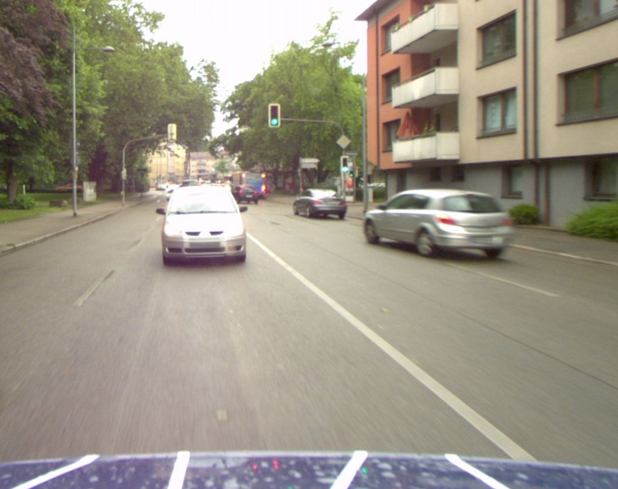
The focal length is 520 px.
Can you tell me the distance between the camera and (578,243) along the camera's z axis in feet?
52.5

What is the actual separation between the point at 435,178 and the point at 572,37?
988 centimetres

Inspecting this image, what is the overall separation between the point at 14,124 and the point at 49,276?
21.9 m

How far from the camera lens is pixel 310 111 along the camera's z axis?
160 ft

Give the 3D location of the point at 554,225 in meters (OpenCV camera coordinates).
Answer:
(7.76, -0.77, 20.00)

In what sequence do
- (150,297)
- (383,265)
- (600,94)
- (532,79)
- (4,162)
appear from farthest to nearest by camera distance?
1. (4,162)
2. (532,79)
3. (600,94)
4. (383,265)
5. (150,297)

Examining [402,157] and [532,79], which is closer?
[532,79]

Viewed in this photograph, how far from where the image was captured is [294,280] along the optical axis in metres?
9.15

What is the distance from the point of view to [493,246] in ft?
35.8

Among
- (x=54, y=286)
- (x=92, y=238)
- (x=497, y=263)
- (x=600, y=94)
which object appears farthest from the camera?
(x=600, y=94)

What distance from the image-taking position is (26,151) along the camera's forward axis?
26.4 metres

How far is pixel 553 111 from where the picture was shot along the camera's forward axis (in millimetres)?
19026

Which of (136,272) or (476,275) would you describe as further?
(476,275)

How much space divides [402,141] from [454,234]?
1770 centimetres

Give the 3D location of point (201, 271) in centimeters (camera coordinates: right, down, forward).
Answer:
(-213, 52, 992)

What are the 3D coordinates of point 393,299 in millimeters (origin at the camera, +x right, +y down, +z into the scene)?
(1051, 751, 8037)

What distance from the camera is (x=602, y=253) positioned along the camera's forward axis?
14.2m

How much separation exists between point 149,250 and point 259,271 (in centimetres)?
442

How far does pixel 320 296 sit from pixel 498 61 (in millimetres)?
17245

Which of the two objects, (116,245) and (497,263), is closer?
(497,263)

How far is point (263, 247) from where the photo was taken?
13.6 metres

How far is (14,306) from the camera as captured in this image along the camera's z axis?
22.4ft

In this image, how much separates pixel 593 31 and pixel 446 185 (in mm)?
9860
